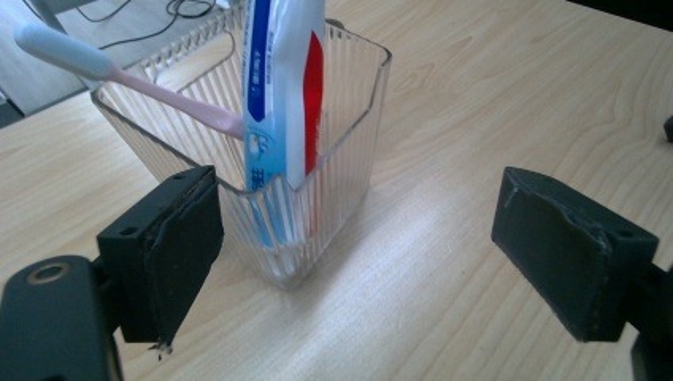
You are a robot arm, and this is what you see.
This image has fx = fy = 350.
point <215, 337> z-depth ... 19.2 centimetres
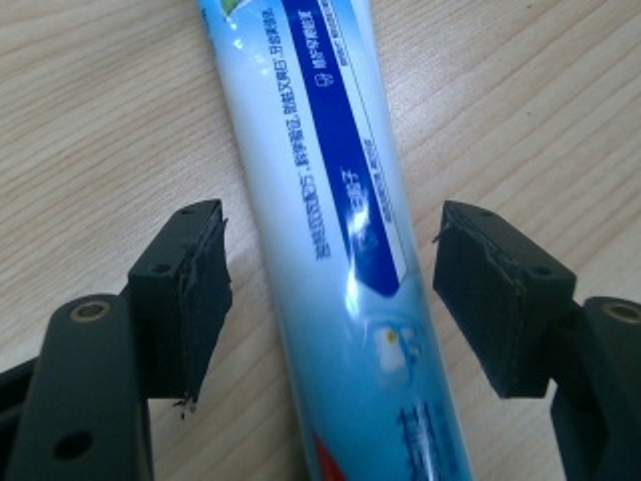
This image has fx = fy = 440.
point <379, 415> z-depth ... 9.4 centimetres
